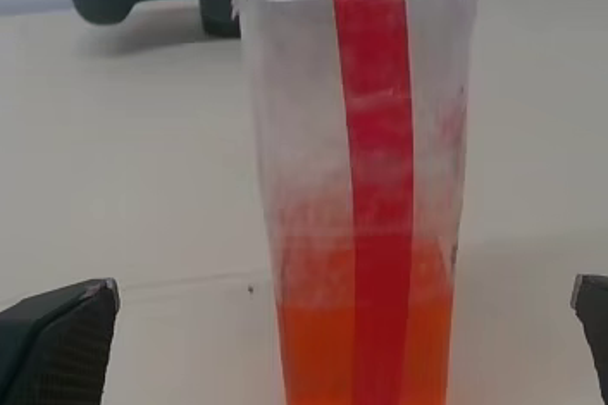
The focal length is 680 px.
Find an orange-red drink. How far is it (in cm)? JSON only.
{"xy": [326, 374], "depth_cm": 16.7}
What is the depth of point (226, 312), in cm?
24.3
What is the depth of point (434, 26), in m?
0.129
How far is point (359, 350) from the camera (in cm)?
16.3
